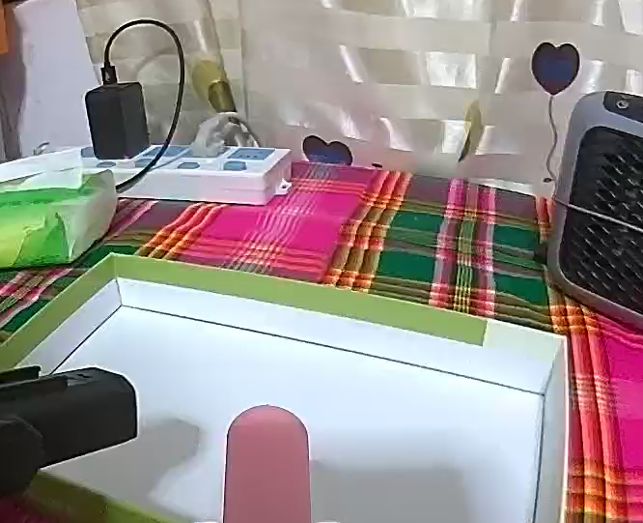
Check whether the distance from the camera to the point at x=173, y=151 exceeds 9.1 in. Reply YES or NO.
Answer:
YES.
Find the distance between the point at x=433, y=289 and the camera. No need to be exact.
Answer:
From the viewpoint of this photo, the point at x=433, y=289 is 0.36 m away.
